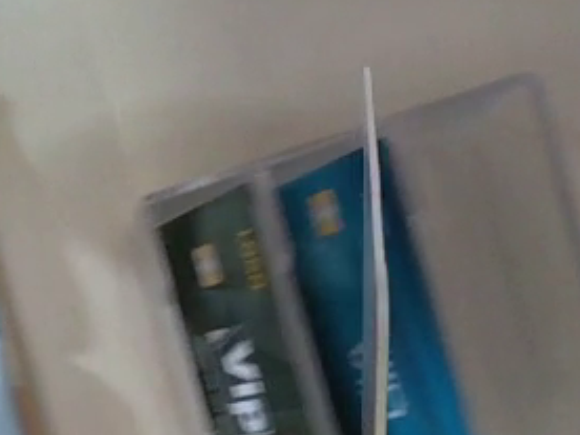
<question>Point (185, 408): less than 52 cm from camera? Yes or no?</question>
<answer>yes</answer>
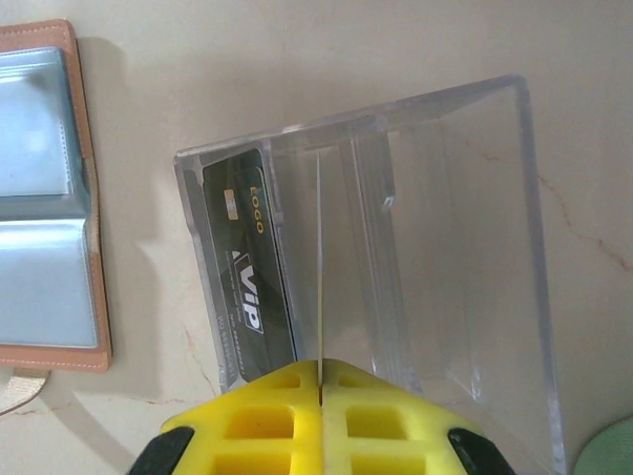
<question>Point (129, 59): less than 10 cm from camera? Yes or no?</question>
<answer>no</answer>
